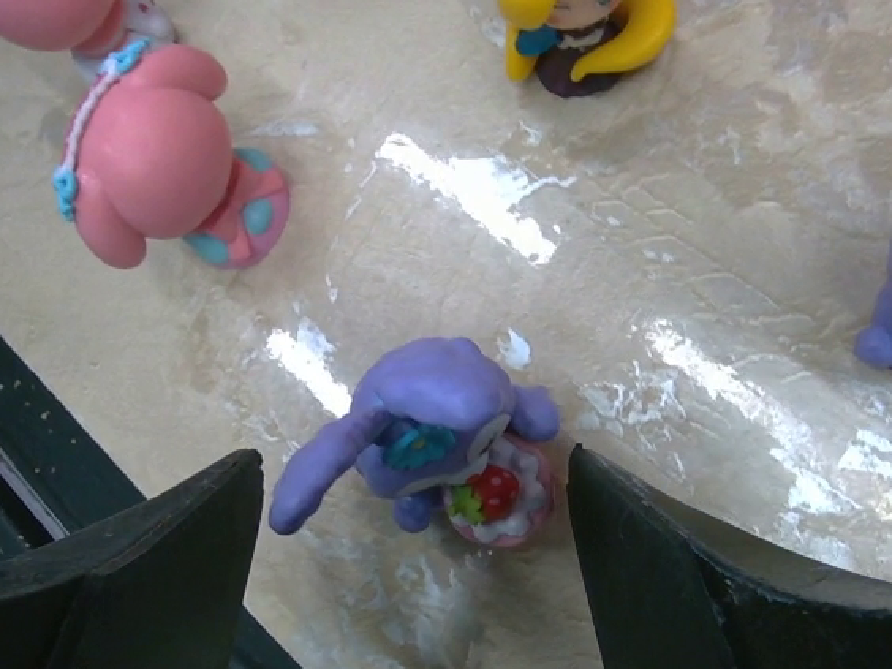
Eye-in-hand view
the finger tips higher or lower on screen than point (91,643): higher
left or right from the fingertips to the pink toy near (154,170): left
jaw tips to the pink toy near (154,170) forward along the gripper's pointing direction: 5.2 centimetres
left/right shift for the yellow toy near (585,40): right 4.2 centimetres
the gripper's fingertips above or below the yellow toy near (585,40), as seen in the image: below
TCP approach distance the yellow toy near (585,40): 7.8 centimetres
